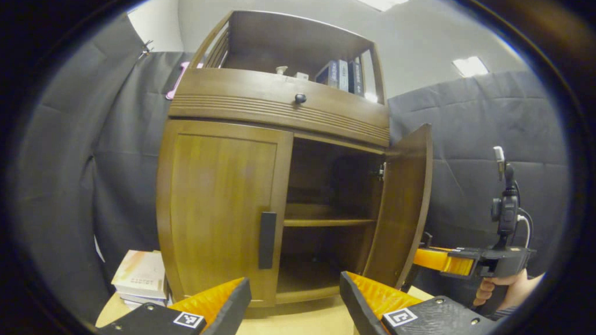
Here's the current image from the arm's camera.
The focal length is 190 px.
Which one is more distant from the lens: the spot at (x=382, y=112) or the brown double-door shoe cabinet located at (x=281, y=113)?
spot at (x=382, y=112)
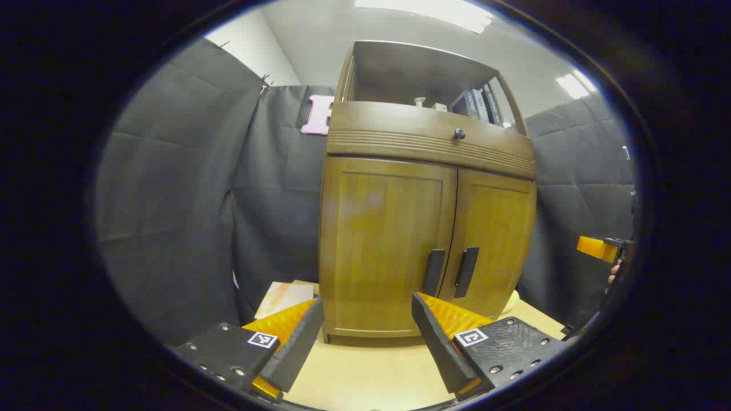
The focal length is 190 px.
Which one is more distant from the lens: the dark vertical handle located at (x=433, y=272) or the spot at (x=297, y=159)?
spot at (x=297, y=159)
